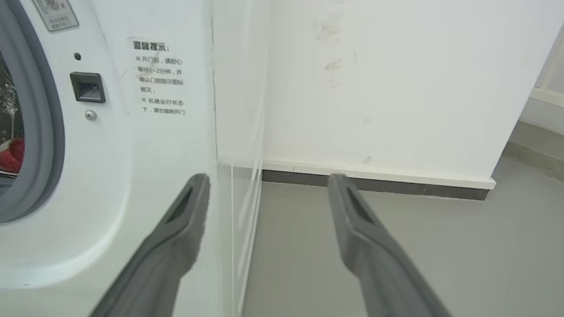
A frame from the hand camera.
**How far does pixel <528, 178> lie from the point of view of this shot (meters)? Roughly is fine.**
1.07

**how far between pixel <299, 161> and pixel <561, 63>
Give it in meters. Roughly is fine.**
1.08

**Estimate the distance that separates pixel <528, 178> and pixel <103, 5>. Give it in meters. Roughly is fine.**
1.32

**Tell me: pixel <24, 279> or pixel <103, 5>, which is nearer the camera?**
pixel <103, 5>

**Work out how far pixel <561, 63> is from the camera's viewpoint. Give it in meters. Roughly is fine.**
1.15

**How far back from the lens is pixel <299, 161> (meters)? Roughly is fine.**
0.92

